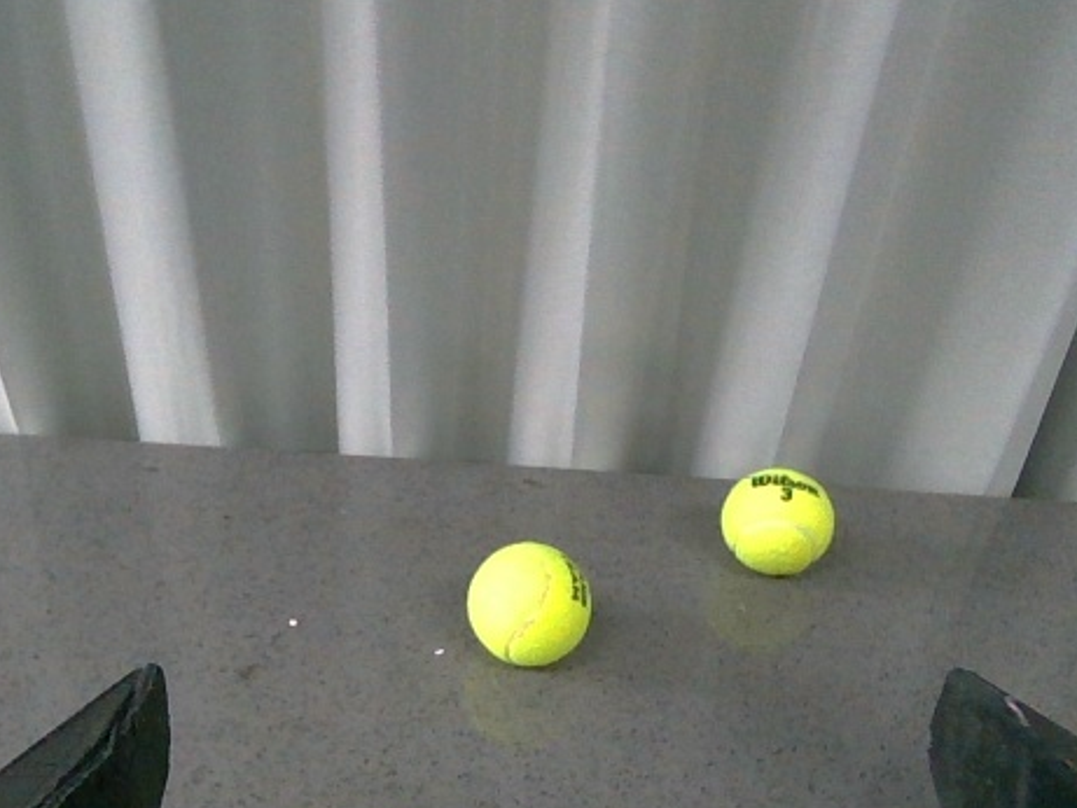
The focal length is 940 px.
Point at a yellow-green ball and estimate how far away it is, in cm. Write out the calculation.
Position in the image: (776, 510)
Opposite edges: (723, 521), (832, 521)
Apparent size = 832 - 723 = 109 px
Physical size ≈ 6.6 cm
Depth = focal length * physical size / apparent size = 940 * 6.6 / 109 = 56.9 cm
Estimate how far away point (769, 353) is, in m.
0.656
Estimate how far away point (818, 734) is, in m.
0.481
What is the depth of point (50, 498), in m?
0.636
